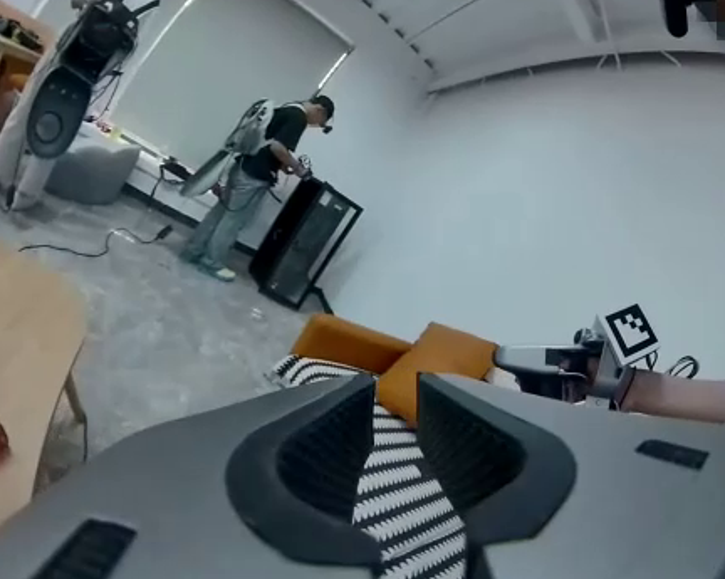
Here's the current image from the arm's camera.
Input: Estimate depth: the spot at (435,42).
A: 1.22 m
B: 0.87 m
C: 1.72 m
Output: C
Input: What's the distance from my viewpoint to the spot at (487,69)?
A: 0.77 m
B: 0.19 m
C: 0.39 m
D: 1.53 m
Output: D
Input: Need depth of the spot at (514,29) from the camera.
A: 1.09 m
B: 2.32 m
Output: A
